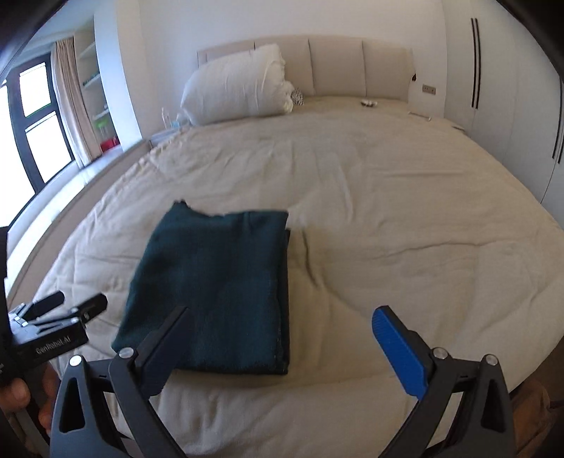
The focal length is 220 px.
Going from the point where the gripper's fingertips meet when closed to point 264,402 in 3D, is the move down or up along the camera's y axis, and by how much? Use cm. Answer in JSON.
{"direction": "down", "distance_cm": 12.0}

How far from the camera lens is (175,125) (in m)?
1.683

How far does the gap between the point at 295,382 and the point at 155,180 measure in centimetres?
68.9

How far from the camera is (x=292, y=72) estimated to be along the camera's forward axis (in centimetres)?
139.7

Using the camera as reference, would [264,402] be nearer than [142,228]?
Yes

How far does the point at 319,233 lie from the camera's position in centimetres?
34.4

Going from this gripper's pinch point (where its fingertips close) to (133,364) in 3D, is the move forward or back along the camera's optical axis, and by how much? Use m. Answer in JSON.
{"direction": "back", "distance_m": 0.073}

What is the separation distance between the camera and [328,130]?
79.5 centimetres

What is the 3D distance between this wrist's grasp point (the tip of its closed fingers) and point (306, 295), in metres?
0.141

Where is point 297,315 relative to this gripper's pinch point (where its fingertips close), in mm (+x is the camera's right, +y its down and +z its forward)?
(17, 47, 116)

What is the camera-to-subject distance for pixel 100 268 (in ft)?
1.086

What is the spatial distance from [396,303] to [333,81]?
1.939 m

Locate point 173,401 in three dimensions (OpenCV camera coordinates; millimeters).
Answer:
(-119, 173, 169)

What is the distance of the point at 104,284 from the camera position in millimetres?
300

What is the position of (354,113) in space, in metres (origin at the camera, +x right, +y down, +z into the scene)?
(0.416, -0.747, 1.027)

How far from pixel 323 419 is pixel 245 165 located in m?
0.594

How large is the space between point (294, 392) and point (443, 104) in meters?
2.988

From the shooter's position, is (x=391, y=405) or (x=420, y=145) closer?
(x=391, y=405)

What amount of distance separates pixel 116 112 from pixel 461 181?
2.577 m

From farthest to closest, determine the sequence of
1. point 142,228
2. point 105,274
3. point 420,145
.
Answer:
point 420,145, point 142,228, point 105,274

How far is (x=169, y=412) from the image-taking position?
15.8cm

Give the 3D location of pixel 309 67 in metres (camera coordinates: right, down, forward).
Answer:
(0.234, -1.487, 1.369)

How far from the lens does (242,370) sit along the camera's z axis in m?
0.169

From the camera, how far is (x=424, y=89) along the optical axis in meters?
1.546

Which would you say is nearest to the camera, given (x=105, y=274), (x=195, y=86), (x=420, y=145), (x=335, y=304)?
(x=335, y=304)

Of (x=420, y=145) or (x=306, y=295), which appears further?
(x=420, y=145)

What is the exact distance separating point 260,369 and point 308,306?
0.342ft
